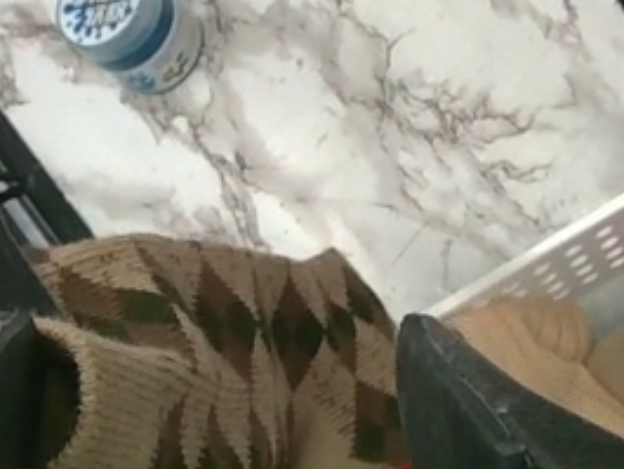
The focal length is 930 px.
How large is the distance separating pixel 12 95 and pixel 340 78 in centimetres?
25.1

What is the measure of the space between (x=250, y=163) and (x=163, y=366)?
40.2 centimetres

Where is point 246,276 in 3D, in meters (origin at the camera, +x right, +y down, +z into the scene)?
(-0.016, 0.010, 0.221)

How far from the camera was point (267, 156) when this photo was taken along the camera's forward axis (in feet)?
1.80

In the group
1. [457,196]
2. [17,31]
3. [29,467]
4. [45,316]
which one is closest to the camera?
[29,467]

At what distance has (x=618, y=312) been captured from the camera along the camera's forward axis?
449 mm

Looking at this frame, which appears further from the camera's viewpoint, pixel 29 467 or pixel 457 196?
pixel 457 196

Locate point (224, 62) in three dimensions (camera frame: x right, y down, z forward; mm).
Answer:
(-56, -108, 578)

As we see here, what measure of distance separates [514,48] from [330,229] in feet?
0.46

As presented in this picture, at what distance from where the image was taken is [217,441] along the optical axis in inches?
6.98

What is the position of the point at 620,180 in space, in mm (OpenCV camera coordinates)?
(152, -27, 467)

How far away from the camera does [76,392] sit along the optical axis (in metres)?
0.14

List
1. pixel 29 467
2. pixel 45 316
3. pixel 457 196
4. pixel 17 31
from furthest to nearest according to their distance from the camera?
pixel 17 31
pixel 457 196
pixel 45 316
pixel 29 467

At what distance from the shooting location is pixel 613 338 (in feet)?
1.29

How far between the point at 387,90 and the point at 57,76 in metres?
0.24

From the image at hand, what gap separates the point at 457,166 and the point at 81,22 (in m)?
0.24

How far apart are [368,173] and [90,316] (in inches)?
14.11

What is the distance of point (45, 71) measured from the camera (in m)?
0.64

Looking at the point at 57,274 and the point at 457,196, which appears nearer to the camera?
the point at 57,274

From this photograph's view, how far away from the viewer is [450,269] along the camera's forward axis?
48.9 centimetres

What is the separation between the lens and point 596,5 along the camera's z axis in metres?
0.49

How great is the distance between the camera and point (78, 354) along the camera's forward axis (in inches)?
5.48
